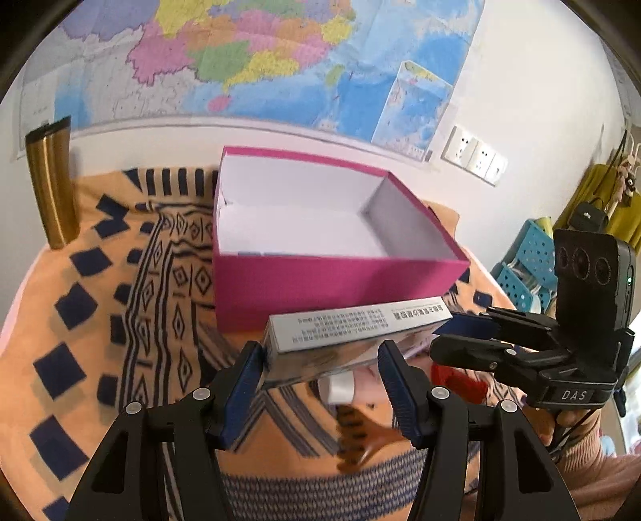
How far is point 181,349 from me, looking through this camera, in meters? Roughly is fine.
0.19 m
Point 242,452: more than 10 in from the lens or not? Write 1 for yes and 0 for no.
0
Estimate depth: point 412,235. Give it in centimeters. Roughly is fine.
37 cm
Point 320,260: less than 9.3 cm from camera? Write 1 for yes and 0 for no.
0
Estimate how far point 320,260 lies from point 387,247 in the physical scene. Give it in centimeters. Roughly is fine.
26 cm
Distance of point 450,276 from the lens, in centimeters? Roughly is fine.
28 cm
